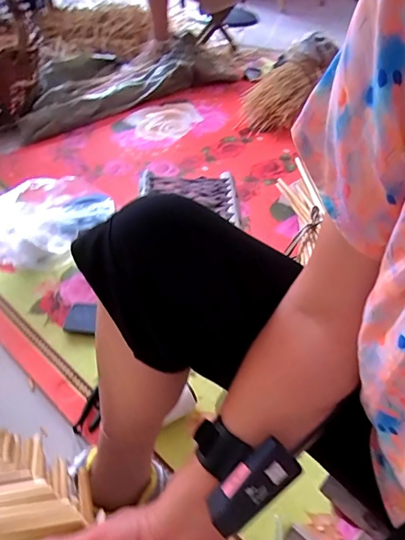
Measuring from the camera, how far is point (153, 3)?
2.131 metres

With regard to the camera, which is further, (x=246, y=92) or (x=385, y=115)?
(x=246, y=92)

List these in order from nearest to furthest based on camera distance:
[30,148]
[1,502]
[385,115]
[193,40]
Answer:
[385,115] → [1,502] → [30,148] → [193,40]

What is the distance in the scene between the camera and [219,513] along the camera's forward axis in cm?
29.8

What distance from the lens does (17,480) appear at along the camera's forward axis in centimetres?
41.4

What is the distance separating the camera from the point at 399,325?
0.830 feet

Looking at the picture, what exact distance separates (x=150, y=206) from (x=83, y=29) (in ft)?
5.937

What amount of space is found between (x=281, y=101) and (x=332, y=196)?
1.364 meters

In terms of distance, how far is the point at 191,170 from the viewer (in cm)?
129.9

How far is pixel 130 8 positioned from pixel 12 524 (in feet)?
6.975

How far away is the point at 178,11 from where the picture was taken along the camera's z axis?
2.306 meters

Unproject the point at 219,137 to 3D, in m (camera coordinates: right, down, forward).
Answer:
(0.060, -0.458, 1.465)

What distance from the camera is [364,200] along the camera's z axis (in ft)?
0.851

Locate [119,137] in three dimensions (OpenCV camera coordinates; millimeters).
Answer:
(-269, -431, 1385)

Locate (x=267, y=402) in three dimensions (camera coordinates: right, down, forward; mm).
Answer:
(51, 105, 335)

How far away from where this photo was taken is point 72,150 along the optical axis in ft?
4.278

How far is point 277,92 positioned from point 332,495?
1.378 metres

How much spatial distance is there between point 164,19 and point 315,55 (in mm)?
959

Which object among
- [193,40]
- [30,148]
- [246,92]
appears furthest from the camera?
[193,40]

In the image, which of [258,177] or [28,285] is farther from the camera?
[258,177]

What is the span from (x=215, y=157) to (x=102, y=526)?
1.170 metres

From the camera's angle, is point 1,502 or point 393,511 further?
point 1,502

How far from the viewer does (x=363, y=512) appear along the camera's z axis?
47.0 cm
